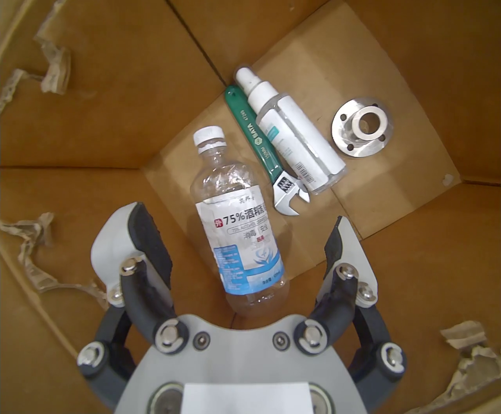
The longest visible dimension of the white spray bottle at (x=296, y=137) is 144 mm.
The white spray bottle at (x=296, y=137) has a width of 38 mm.
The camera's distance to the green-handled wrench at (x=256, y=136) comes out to 198 mm.
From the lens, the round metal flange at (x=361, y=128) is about 182 mm away.
